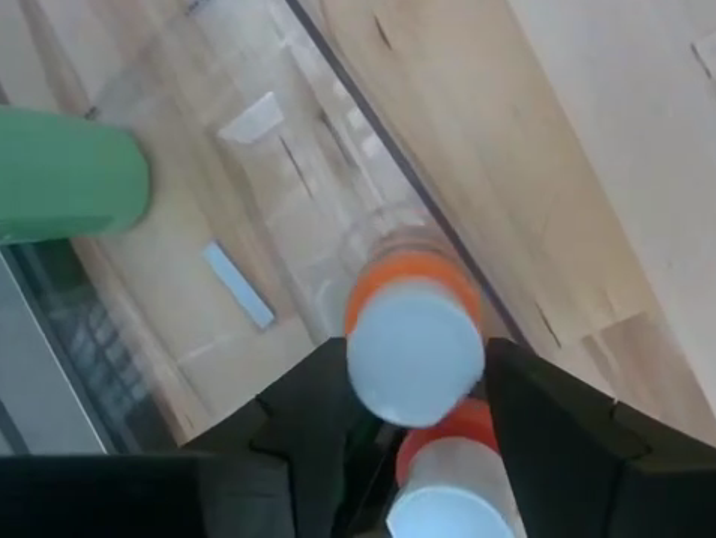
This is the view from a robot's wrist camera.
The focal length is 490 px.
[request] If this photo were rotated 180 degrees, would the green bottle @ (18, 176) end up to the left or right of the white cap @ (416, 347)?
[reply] right
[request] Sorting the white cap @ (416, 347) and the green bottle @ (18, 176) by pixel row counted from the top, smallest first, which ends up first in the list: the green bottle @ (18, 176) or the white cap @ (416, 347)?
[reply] the green bottle
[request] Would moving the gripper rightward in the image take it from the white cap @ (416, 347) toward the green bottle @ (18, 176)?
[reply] no
